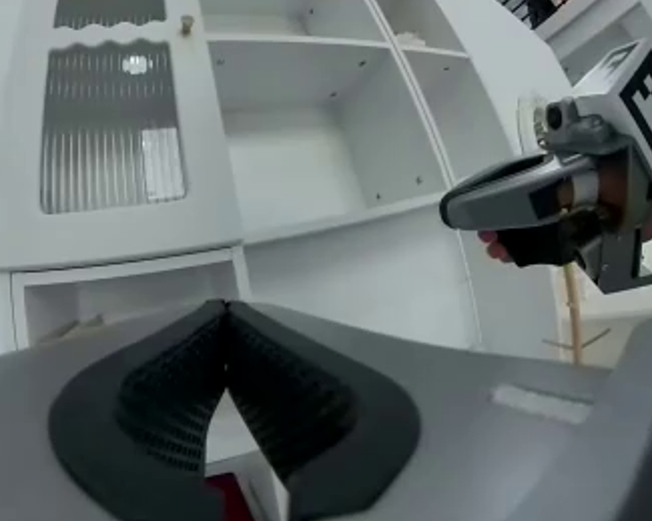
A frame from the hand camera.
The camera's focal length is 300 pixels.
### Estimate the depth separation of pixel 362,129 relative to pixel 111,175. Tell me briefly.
Something like 15.8 inches.

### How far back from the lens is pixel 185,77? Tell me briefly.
Roughly 12.5 inches from the viewpoint.

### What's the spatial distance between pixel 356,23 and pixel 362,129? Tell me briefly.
9.8 inches

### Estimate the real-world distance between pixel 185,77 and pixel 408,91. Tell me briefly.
Approximately 16.8 inches.

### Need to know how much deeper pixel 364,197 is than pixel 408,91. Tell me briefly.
Just about 8.2 inches.

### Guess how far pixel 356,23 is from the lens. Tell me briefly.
22.4 inches, roughly.

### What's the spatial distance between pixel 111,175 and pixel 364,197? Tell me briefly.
About 23.0 inches apart.

